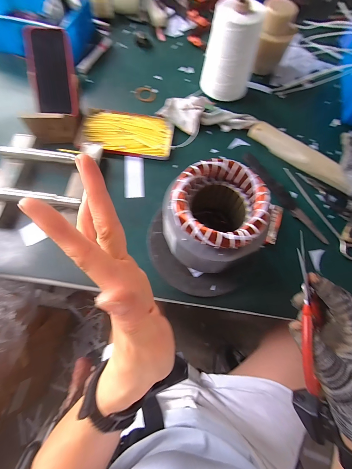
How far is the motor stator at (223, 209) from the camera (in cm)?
35.2
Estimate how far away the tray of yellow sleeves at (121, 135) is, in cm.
50.1
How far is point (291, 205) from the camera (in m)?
0.46
